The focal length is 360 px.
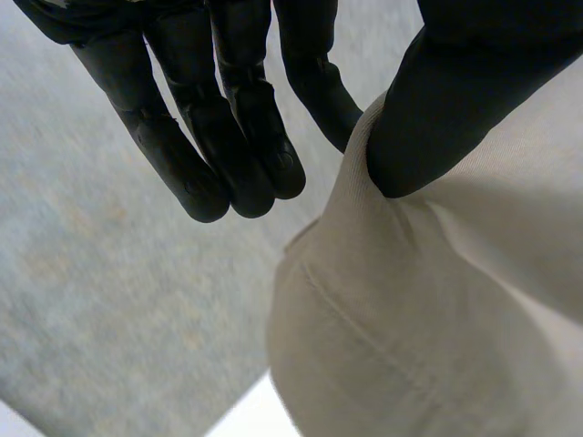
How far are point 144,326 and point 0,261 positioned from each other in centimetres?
24.4

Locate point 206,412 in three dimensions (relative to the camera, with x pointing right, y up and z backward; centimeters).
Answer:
(-16.1, -35.9, -66.5)

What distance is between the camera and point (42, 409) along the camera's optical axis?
57.9cm

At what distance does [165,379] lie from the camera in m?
0.64

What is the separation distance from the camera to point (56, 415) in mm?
586

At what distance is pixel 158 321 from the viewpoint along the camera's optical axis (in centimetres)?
63.5

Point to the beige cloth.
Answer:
[436, 320]

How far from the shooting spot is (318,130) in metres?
0.73

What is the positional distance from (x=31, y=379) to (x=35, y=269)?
0.18 meters

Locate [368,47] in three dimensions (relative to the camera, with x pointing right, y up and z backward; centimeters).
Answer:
(16.2, 37.2, -75.9)

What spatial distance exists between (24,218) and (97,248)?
0.12 metres

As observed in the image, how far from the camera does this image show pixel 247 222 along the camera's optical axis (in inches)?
26.88

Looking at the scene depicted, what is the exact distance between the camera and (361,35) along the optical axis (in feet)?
2.47

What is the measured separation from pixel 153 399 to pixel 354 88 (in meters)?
0.72

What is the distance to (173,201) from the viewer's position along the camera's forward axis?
0.64 metres
